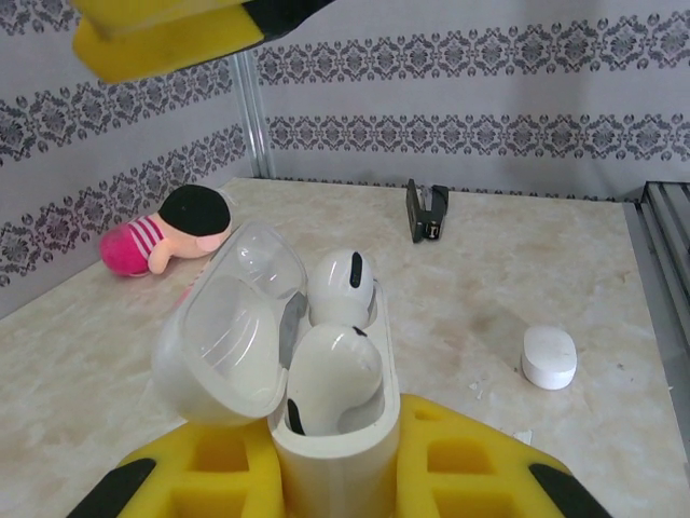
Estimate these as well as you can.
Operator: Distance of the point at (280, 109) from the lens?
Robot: 35 in
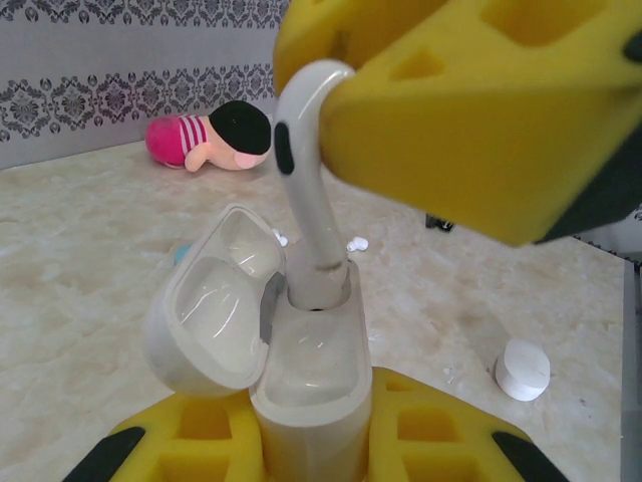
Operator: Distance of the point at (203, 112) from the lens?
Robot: 28 in
